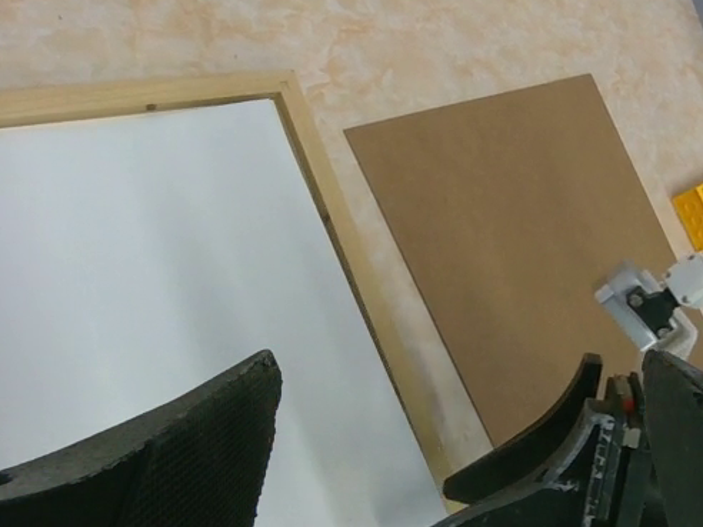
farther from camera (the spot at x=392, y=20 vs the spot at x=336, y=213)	the spot at x=392, y=20
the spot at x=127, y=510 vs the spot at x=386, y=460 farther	the spot at x=386, y=460
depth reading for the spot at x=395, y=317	17 inches
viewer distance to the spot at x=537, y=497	11 inches
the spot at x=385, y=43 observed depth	19 inches
